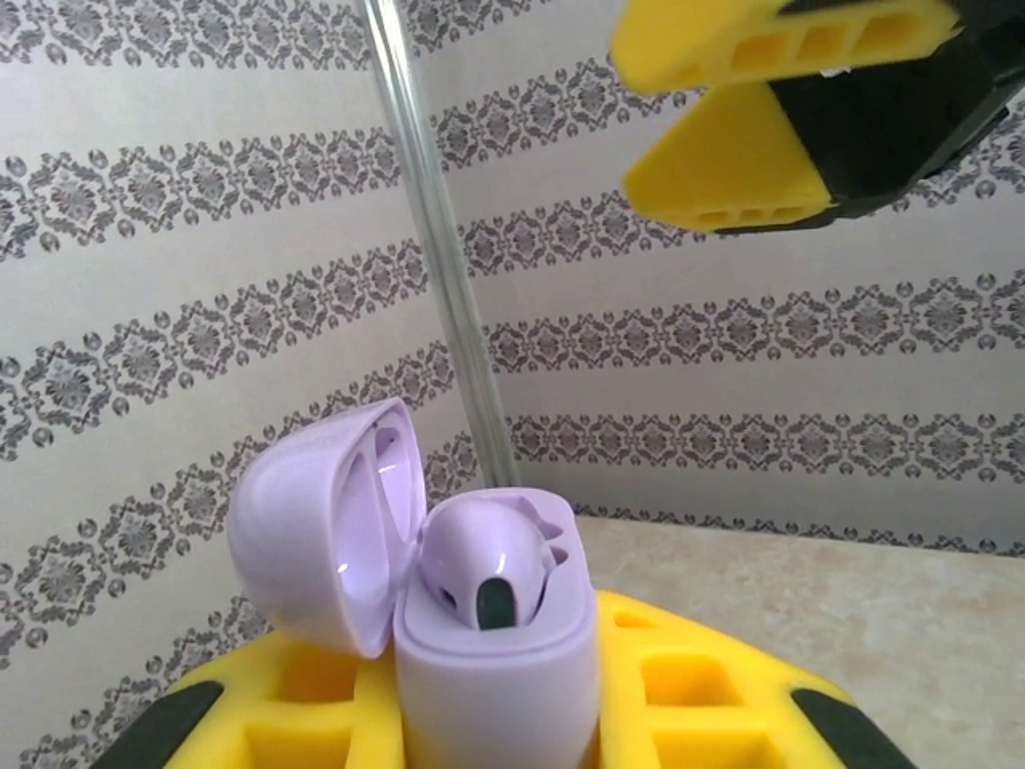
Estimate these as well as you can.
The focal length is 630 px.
### Please report the distance between the lens and the seated earbud at (x=486, y=556). Give it in m. Roughly is fine.
0.06

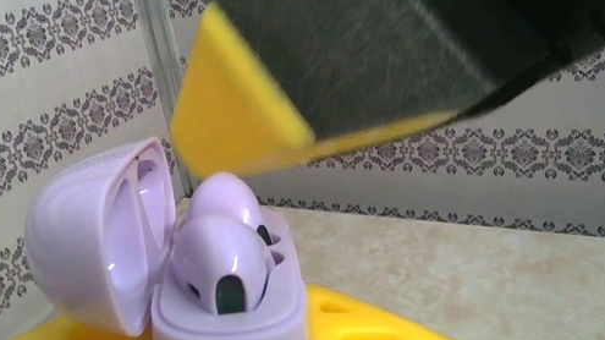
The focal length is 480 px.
### Please report the distance between the lens and the earbud at (x=221, y=261). Give it in m. Roughly is fine.
0.06

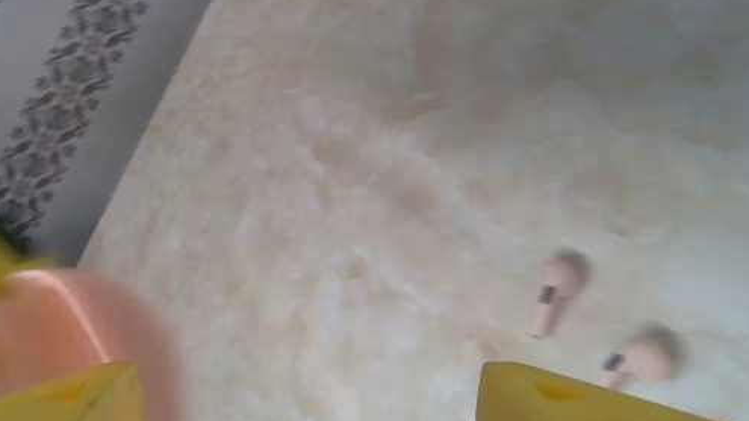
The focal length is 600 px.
### Please report the distance between the lens and the pinkish earbud at (x=648, y=358). Give it in m. Roughly is fine.
0.21

